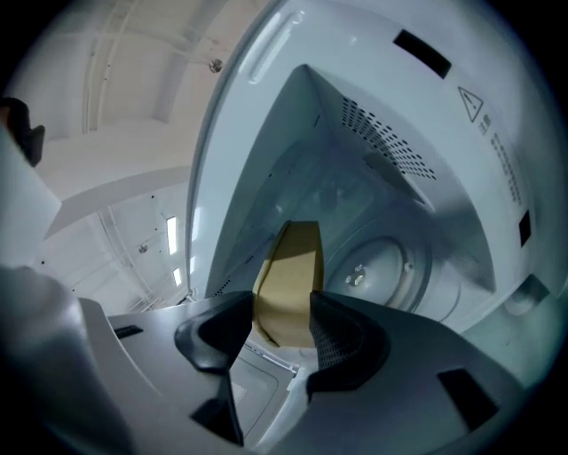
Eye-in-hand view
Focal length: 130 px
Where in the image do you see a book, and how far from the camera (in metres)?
not found
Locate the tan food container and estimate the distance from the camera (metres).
(288, 285), 0.095m
